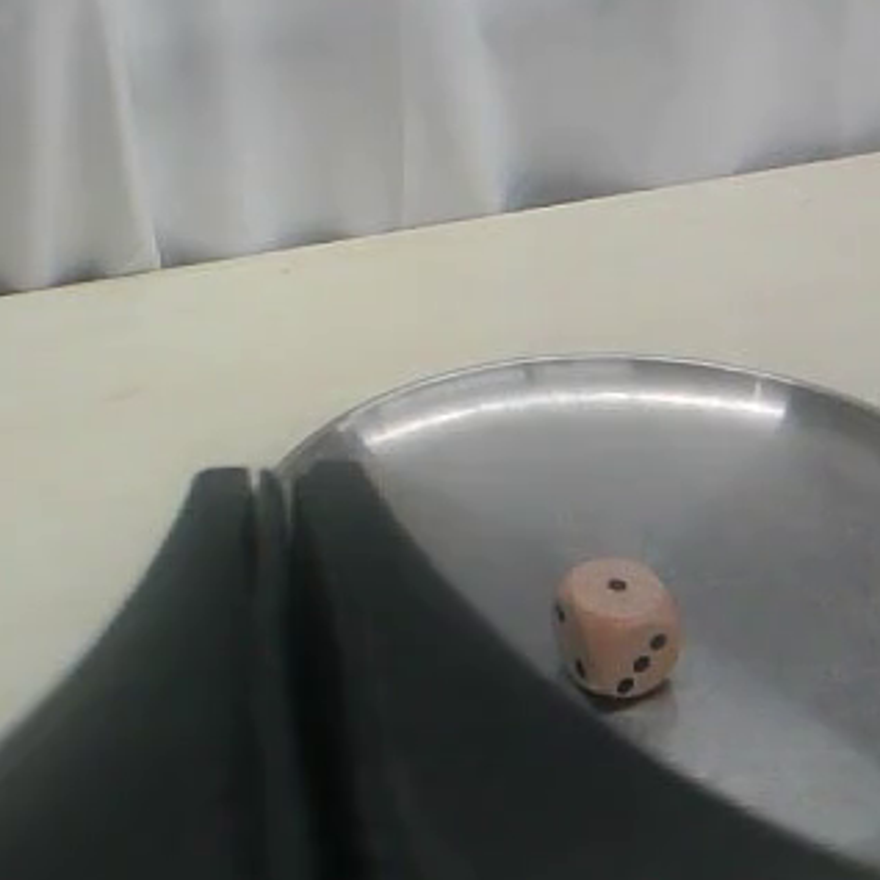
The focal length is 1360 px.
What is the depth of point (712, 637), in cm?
40.5
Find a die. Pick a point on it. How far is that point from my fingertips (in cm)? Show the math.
Where the fingertips would meet: pixel (296, 625), depth ≈ 12.0 cm
Die: pixel (615, 629), depth ≈ 37.6 cm
Ahead = object depth − fingertip depth = 37.6 − 12.0 = 25.6 cm
Right of the fingertips ≈ 9.1 cm
Down from the fingertips ≈ 6.9 cm
Total distance = √(ahead² + right² + down²) = √(25.6² + 9.1² + 6.9²) = 28.0 cm
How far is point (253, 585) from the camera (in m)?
0.094
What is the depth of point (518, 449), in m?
0.503
